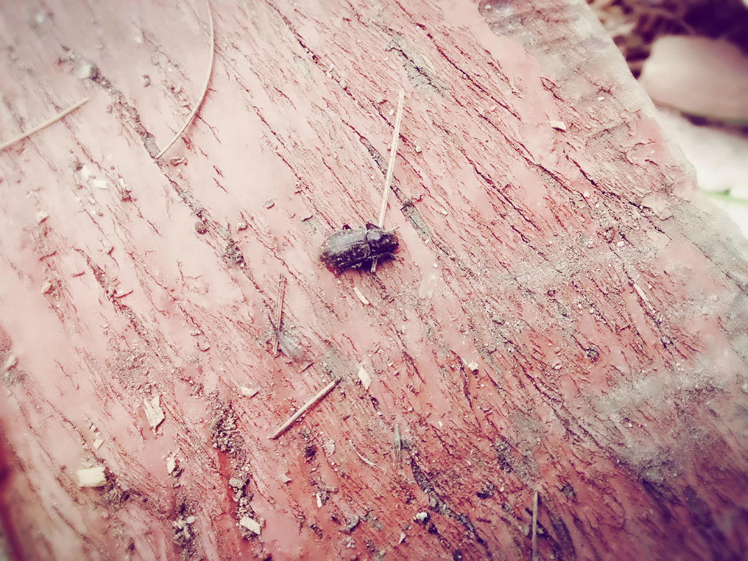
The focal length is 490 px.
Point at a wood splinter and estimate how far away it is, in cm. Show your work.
Position in the image: (390, 168)
Endpoints: (373, 272), (402, 91)
Span in pixels = √((402 − 373)² + (272 − 91)²) = 183 px
Physical span ≈ 4.4 cm
Distance = focal length × physical span / span in pixels = 490 × 4.4 / 183 = 11.8 cm
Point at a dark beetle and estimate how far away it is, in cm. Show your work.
Position in the image: (357, 247)
Endpoints: (319, 256), (397, 236)
Span in pixels = √((397 − 319)² + (256 − 236)²) = 81 px
Physical span ≈ 1.8 cm
Distance = focal length × physical span / span in pixels = 490 × 1.8 / 81 = 10.9 cm
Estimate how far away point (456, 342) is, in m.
0.110
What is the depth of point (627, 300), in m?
0.111
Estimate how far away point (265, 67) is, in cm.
12.4
